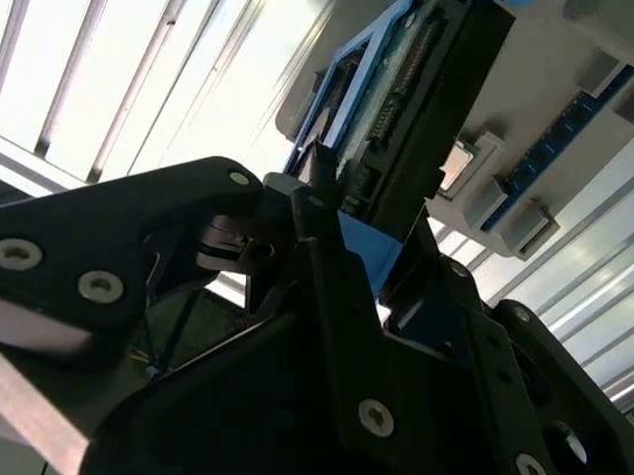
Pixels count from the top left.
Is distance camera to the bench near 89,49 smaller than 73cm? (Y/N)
Y
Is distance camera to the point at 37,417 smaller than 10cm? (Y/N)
Y
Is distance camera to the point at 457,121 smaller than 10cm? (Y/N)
N
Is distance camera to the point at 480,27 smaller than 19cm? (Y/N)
Y
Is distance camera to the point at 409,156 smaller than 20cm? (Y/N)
Y
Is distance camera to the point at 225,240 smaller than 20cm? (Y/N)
Y
